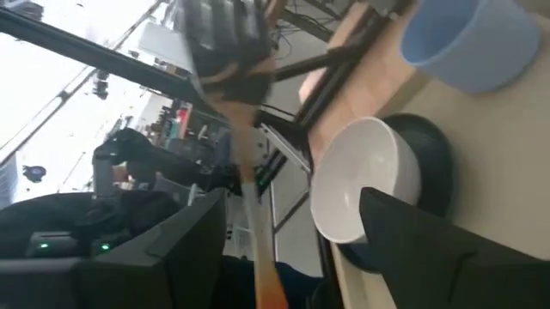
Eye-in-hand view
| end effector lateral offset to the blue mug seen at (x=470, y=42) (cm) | right by 15 |
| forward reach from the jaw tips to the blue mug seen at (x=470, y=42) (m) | 0.15 |
